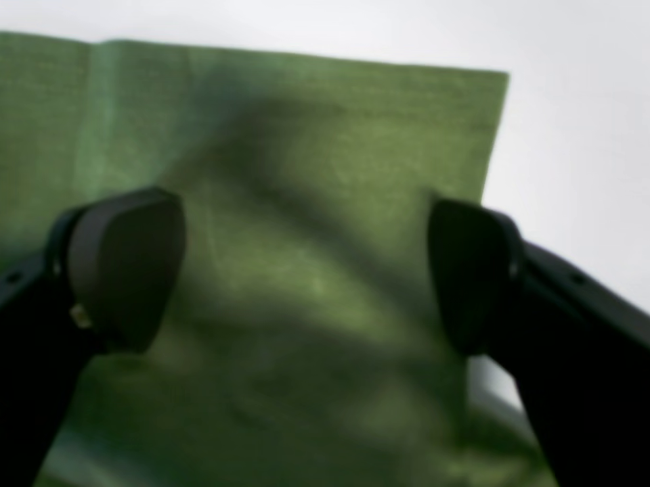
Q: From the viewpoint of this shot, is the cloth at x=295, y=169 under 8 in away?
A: yes
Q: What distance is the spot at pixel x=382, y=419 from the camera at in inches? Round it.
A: approx. 4 in
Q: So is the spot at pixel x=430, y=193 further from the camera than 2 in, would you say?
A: yes
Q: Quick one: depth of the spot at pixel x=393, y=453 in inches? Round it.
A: approx. 4 in
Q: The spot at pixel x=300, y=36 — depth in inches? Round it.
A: approx. 4 in
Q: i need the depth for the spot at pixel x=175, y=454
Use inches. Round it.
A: approx. 4 in
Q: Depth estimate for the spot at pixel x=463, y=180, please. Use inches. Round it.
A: approx. 4 in
